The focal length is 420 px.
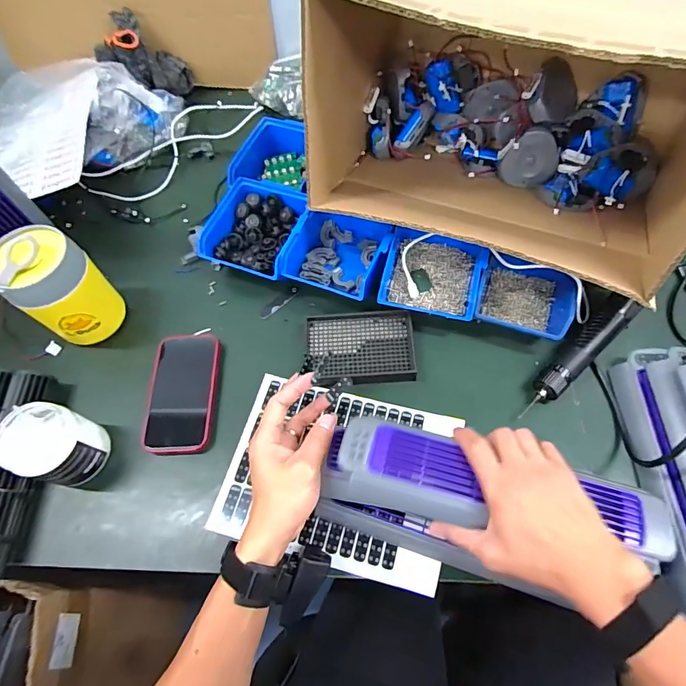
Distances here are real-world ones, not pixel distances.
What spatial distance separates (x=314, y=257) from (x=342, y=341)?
136mm

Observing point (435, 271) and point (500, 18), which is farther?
point (435, 271)

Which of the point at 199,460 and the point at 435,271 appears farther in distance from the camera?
the point at 435,271

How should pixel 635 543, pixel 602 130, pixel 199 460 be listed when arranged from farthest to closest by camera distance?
1. pixel 602 130
2. pixel 199 460
3. pixel 635 543

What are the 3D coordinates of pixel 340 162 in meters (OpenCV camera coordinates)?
(-0.001, -0.243, 0.592)

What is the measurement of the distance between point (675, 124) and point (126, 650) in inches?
46.45

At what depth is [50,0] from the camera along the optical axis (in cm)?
71.6

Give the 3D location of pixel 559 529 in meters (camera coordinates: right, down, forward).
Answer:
(0.167, 0.144, 0.312)

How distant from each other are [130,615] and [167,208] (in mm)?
717

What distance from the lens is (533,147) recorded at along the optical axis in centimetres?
58.7

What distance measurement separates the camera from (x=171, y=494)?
479 mm

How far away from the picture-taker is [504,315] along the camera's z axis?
0.535 m

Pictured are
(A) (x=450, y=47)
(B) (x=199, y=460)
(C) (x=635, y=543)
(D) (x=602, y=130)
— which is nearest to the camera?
(C) (x=635, y=543)

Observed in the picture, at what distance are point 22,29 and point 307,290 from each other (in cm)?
66.0

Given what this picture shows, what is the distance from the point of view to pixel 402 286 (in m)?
0.558

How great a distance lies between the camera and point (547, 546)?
1.030ft

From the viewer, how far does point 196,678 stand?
347 millimetres

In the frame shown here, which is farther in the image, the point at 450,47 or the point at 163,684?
the point at 450,47

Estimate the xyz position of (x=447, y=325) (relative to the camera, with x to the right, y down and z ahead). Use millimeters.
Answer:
(135, -21, 539)

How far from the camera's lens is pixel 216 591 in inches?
14.72

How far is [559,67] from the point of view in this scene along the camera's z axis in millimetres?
565

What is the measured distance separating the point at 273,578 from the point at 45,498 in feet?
0.995

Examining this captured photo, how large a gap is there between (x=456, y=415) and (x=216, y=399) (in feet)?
0.969
